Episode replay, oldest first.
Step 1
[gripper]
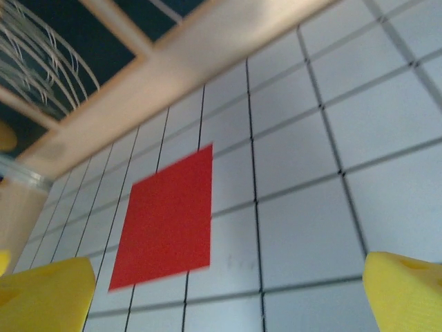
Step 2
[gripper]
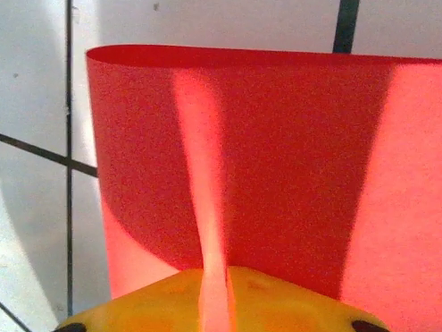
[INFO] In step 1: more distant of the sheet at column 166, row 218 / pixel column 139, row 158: pixel column 139, row 158
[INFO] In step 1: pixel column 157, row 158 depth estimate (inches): 20.3
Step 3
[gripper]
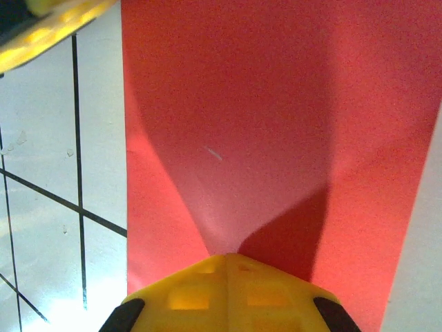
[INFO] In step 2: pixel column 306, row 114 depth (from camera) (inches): 2.8
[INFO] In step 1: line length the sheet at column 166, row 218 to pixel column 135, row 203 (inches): 4.1
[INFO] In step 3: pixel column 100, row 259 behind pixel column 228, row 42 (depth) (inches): 2.4
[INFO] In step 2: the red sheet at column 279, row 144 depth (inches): 3.0
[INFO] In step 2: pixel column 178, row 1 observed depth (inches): 3.8
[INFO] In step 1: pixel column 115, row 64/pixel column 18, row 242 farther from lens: pixel column 18, row 242
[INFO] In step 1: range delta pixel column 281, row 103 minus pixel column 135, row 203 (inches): -4.1
